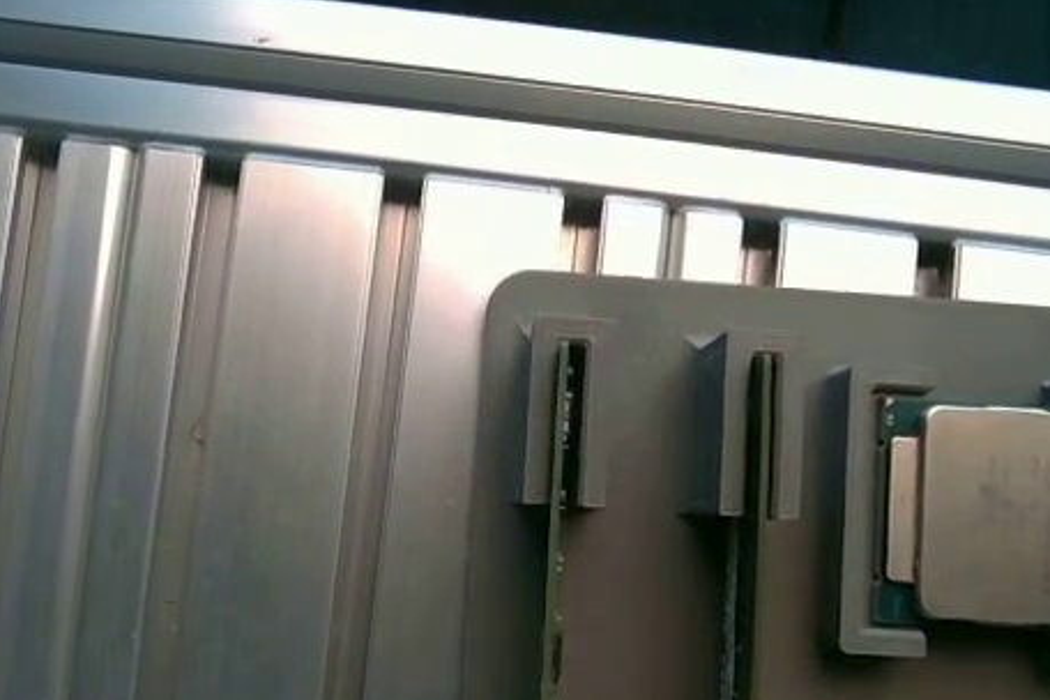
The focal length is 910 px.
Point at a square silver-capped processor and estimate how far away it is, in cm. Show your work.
Location: (1012, 505)
Opposite edges: (1009, 625), (1017, 411)
Apparent size = √((1017 − 1009)² + (625 − 411)²) = 214 px
Actual size ≈ 4.2 cm
Distance = focal length × actual size ÷ apparent size = 910 × 4.2 ÷ 214 = 17.9 cm
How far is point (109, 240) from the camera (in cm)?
19.7
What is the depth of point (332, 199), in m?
0.199
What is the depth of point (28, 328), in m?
0.196
